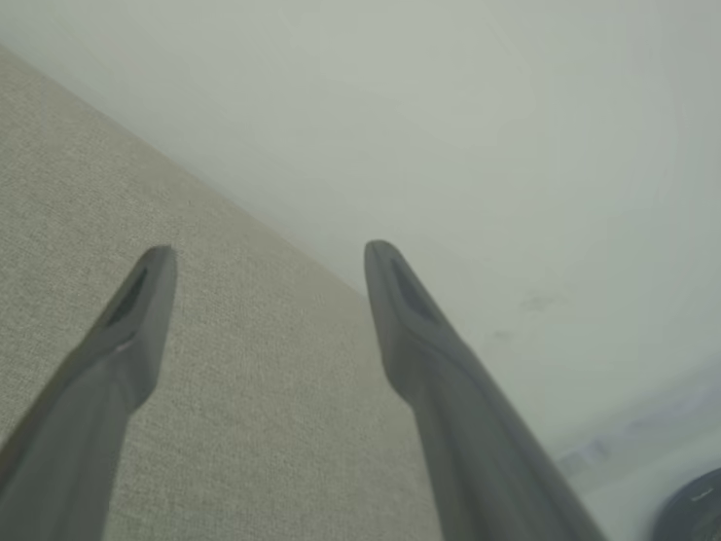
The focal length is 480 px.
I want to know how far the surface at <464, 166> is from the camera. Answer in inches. 27.8 inches
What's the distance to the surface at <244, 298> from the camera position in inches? 14.0 inches
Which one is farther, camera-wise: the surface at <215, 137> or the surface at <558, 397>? the surface at <558, 397>
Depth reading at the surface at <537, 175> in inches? 29.2 inches
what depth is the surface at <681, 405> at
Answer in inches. 47.1 inches
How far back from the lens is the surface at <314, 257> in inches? 29.5 inches
